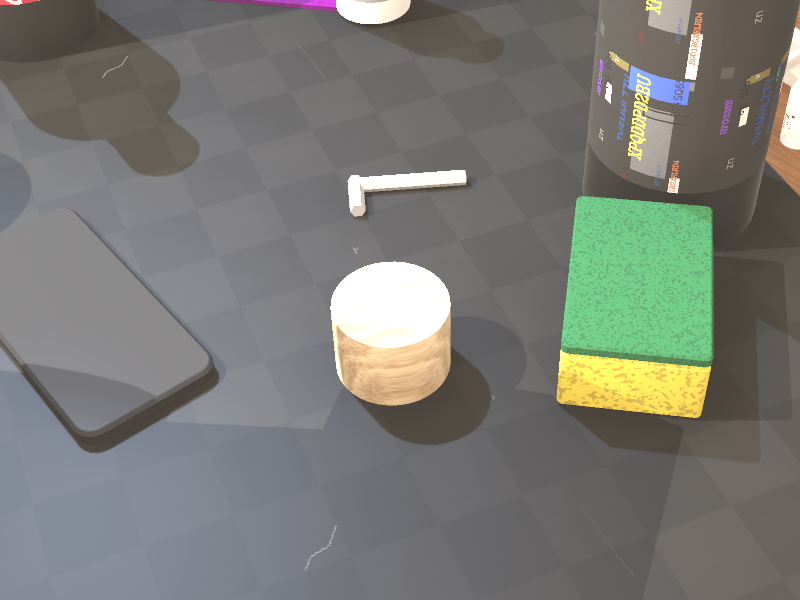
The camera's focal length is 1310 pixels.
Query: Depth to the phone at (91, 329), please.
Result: 61.0 centimeters
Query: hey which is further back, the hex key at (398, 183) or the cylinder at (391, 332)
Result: the hex key
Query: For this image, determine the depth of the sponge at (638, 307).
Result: 56.6 centimeters
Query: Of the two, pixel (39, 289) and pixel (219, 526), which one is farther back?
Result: pixel (39, 289)
